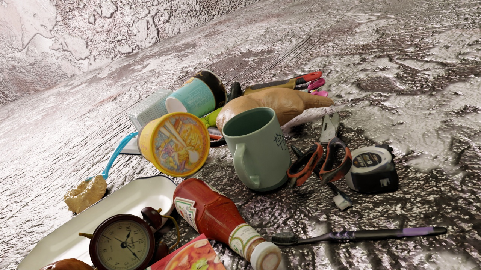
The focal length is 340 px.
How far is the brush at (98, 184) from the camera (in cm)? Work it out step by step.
Opposite edges: (65, 202), (138, 133)
Real span across the line of sight ≈ 21.6 cm
Apparent span = √((138 - 65)² + (202 - 133)²) = 100 px
Distance from the camera = focal length · real span / apparent span = 340 · 21.6 / 100 = 73.4 cm
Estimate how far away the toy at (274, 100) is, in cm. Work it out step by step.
Opposite edges: (218, 113), (333, 102)
Real span across the line of sight ≈ 21.6 cm
Apparent span = √((333 - 218)² + (113 - 102)²) = 116 px
Distance from the camera = focal length · real span / apparent span = 340 · 21.6 / 116 = 63.3 cm
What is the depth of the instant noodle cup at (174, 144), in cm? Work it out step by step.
Opposite edges: (137, 144), (210, 144)
Real span across the line of sight ≈ 14.0 cm
Apparent span = 210 - 137 = 73 px
Distance from the camera = focal length · real span / apparent span = 340 · 14.0 / 73 = 65.2 cm
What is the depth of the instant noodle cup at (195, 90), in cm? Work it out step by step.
Opposite edges: (168, 112), (214, 73)
Real span across the line of sight ≈ 14.5 cm
Apparent span = √((214 - 168)² + (112 - 73)²) = 60 px
Distance from the camera = focal length · real span / apparent span = 340 · 14.5 / 60 = 82.2 cm
